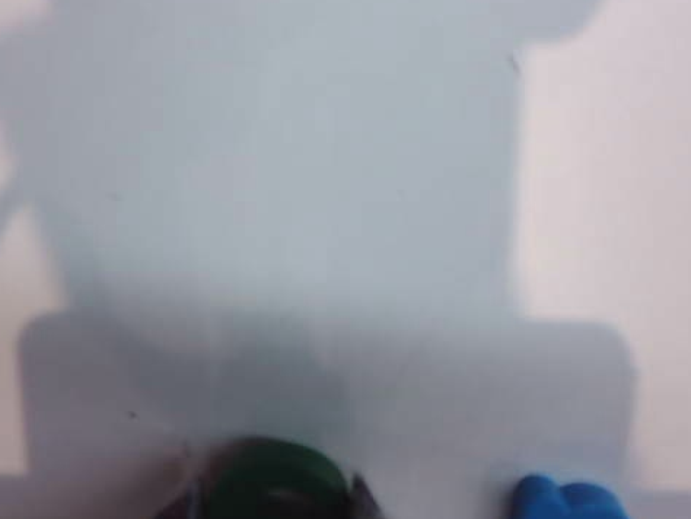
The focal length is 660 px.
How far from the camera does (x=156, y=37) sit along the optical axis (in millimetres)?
94

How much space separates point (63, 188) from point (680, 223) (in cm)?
9.2

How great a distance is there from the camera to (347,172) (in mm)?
98

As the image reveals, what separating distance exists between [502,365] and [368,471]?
0.028 metres

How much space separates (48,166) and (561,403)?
87 mm

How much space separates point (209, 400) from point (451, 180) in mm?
52

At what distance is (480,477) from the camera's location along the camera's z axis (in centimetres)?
10.9

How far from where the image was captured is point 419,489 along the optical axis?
11.0cm

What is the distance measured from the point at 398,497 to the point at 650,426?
41 mm

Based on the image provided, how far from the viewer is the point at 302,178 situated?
9.9 cm

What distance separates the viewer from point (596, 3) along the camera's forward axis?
92 mm

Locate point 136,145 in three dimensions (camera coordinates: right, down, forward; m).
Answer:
(-0.031, -0.017, 0.098)

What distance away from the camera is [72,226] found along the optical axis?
101 millimetres

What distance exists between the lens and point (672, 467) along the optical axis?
0.108 metres

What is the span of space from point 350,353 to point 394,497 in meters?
0.026

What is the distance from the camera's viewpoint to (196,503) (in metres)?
0.090

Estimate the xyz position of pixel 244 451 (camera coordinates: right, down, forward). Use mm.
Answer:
(-16, 30, 106)

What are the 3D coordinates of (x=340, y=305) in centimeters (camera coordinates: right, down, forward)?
(-0.1, 0.7, 10.3)
